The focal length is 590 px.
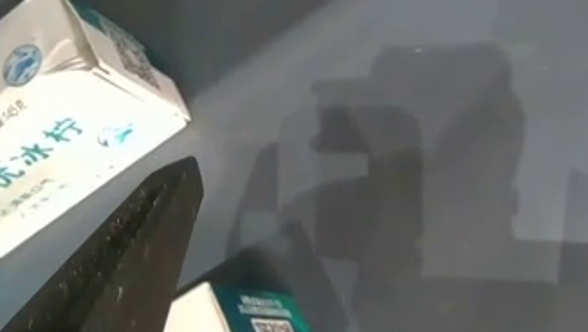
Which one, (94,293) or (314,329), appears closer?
(94,293)

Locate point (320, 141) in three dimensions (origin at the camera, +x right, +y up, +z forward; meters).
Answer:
(0.010, 0.008, 0.204)

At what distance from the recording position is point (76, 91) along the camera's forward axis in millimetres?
193

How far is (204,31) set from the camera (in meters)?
0.237

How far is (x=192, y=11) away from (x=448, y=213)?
0.428 feet

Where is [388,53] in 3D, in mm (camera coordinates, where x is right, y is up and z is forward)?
(33, 38, 201)

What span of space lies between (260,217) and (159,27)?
0.300 feet

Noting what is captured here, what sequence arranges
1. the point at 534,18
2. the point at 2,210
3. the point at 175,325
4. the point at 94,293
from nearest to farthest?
the point at 94,293
the point at 175,325
the point at 534,18
the point at 2,210

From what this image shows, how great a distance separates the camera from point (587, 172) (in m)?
0.163

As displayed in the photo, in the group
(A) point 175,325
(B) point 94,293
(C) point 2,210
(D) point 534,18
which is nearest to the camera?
(B) point 94,293

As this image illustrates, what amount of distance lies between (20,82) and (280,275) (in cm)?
9.8

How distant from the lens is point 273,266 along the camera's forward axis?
20.0cm

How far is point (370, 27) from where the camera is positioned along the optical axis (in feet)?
0.679

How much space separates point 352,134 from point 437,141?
0.097ft

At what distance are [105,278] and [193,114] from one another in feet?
0.455

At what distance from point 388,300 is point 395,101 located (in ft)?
0.215

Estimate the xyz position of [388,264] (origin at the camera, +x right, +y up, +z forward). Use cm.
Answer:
(3.0, -3.1, 18.3)

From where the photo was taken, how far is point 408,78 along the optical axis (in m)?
0.196

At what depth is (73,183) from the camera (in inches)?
9.02

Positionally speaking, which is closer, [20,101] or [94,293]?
[94,293]

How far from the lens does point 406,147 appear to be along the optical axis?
190 millimetres

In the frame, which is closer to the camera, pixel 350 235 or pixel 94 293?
pixel 94 293

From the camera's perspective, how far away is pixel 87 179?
0.231 m
